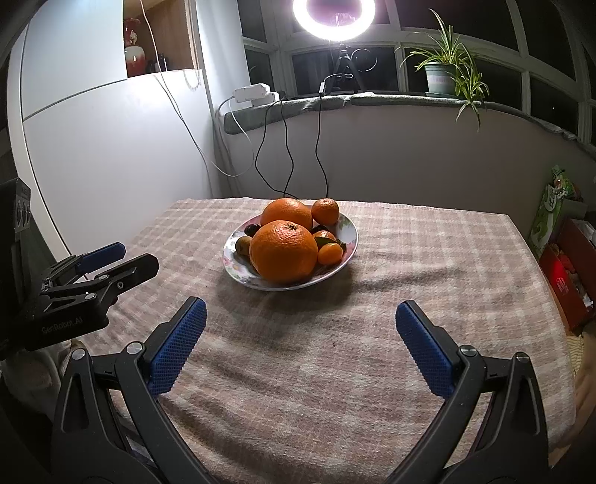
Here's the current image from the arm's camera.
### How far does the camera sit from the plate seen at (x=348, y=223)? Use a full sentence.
From the look of it, the plate seen at (x=348, y=223) is 12.1 inches from the camera.

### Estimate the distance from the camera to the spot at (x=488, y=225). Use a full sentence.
From the look of it, the spot at (x=488, y=225) is 11.8 inches from the camera.

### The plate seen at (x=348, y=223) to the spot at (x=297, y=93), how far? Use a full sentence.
As the crow flies, the plate seen at (x=348, y=223) to the spot at (x=297, y=93) is 51.5 inches.

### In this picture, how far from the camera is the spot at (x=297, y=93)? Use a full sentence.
The spot at (x=297, y=93) appears at a camera distance of 49.7 inches.

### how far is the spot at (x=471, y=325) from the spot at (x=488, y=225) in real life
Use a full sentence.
As the crow flies, the spot at (x=488, y=225) to the spot at (x=471, y=325) is 8.9 inches.

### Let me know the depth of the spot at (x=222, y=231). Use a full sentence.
Seen from the camera, the spot at (x=222, y=231) lies at a depth of 16.1 inches.

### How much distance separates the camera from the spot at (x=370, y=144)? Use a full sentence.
From the viewpoint of this photo, the spot at (x=370, y=144) is 23.8 inches away.

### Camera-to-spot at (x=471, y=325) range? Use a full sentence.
Seen from the camera, the spot at (x=471, y=325) lies at a depth of 6.8 inches.

